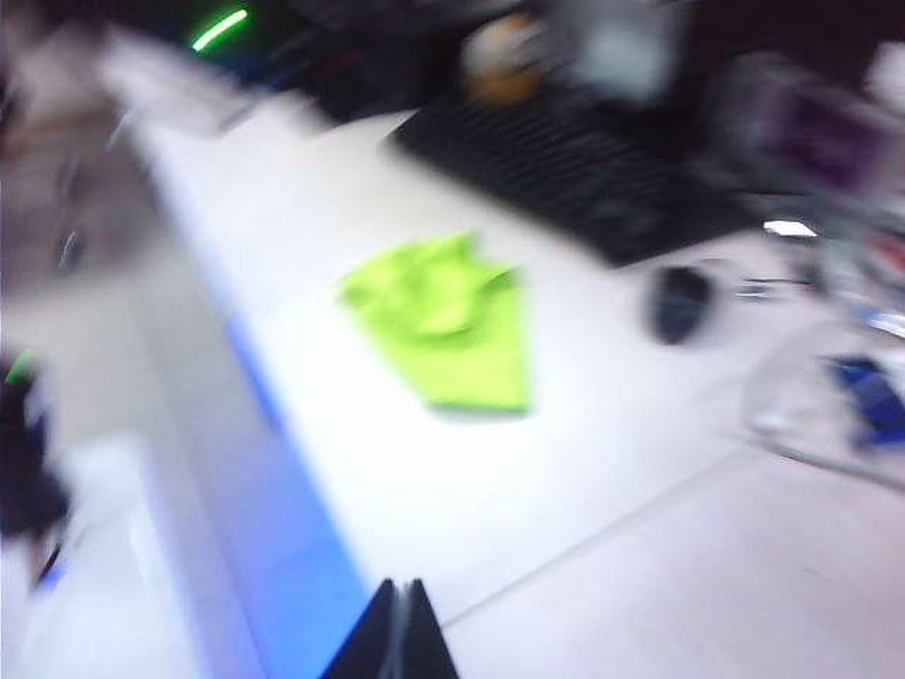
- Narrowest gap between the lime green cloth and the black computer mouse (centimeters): 12.2
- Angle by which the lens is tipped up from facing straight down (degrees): 43
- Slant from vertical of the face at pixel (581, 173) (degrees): 81
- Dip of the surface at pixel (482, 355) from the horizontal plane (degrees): 3
